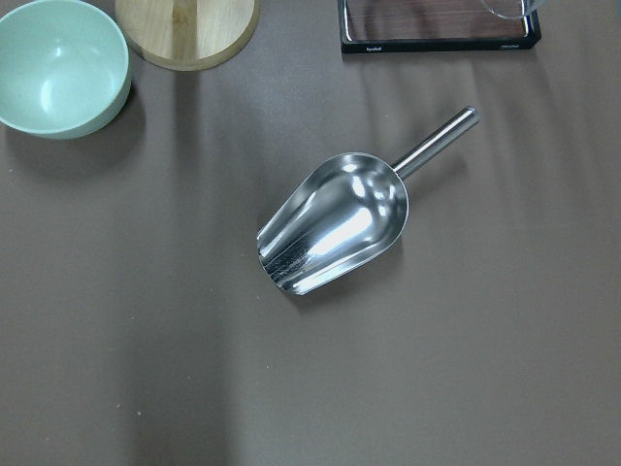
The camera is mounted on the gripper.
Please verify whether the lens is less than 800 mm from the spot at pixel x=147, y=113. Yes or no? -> yes
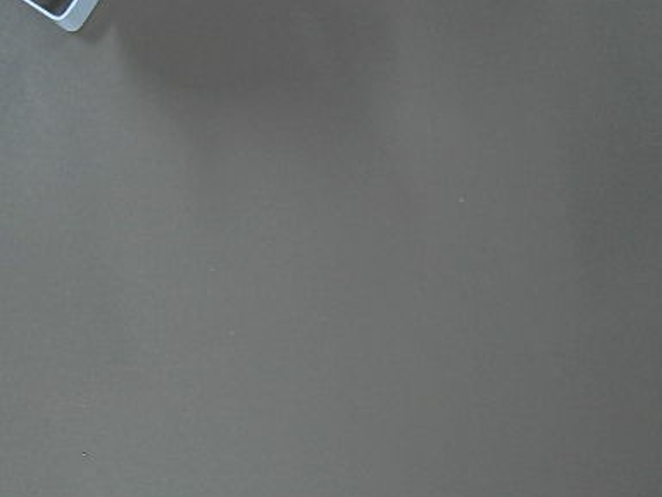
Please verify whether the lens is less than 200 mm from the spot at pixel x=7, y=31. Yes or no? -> no
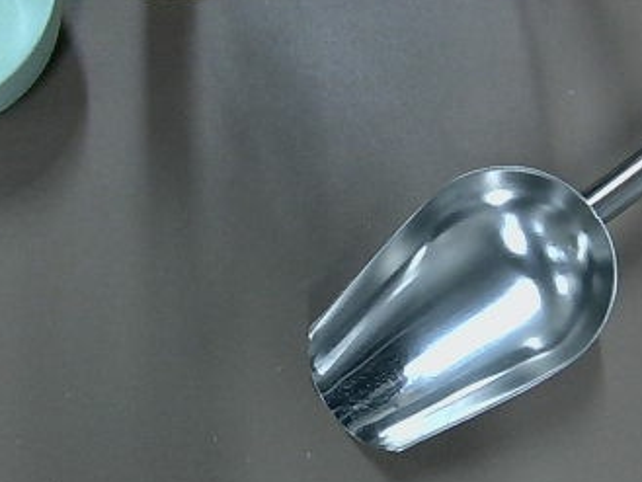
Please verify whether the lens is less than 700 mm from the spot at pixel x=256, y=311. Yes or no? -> yes
